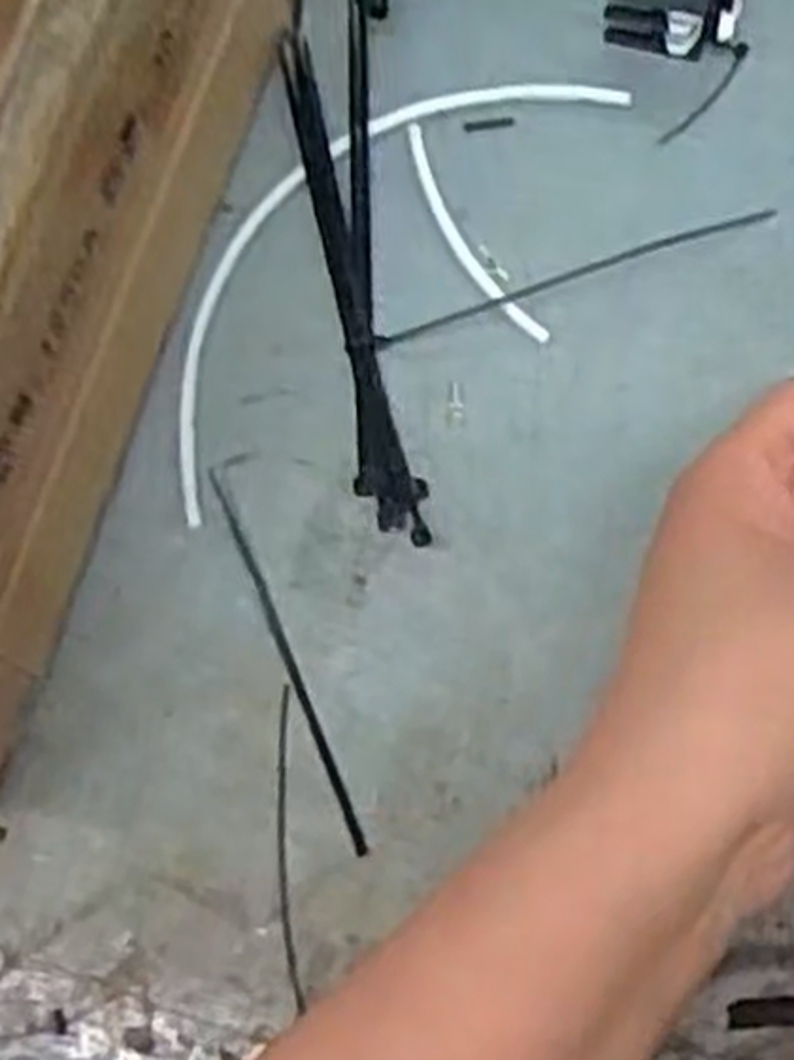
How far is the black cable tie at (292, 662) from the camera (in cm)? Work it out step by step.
Opposite edges: (212, 467), (364, 857)
True size: about 11.2 cm
Apparent size = sqrt((364 - 212)^2 + (857 - 467)^2) = 419 px
Focal length: about 1370 px
Distance from the camera = focal length * true size / apparent size = 1370 * 11.2 / 419 = 36.6 cm
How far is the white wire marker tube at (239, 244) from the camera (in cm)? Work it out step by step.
Opposite edges: (188, 524), (630, 93)
True size: about 17.7 cm
Apparent size = sqrt((630 - 188)^2 + (524 - 93)^2) = 617 px
Distance from the camera = focal length * true size / apparent size = 1370 * 17.7 / 617 = 39.3 cm
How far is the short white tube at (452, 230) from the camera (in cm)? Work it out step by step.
Opposite edges: (407, 127), (541, 344)
True size: about 7.3 cm
Apparent size = sqrt((541 - 407)^2 + (344 - 127)^2) = 255 px
Distance from the camera = focal length * true size / apparent size = 1370 * 7.3 / 255 = 39.2 cm
